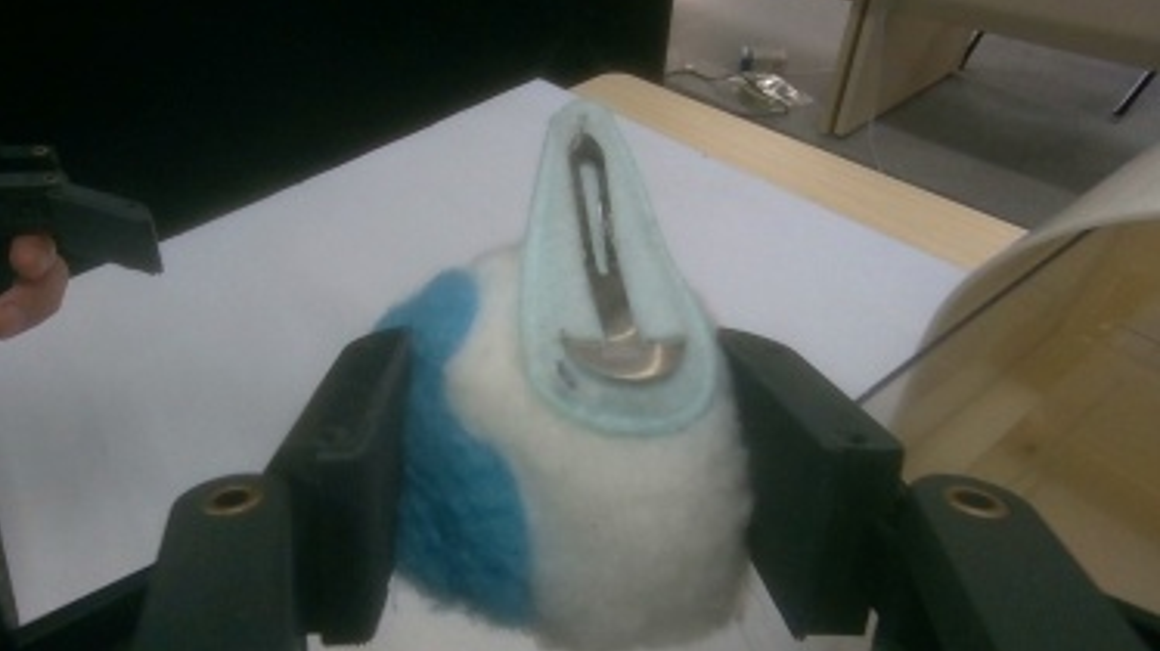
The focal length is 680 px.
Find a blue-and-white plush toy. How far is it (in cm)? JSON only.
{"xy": [578, 488], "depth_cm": 7.0}
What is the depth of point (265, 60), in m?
0.77
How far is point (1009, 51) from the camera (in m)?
2.17
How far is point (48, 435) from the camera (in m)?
0.37
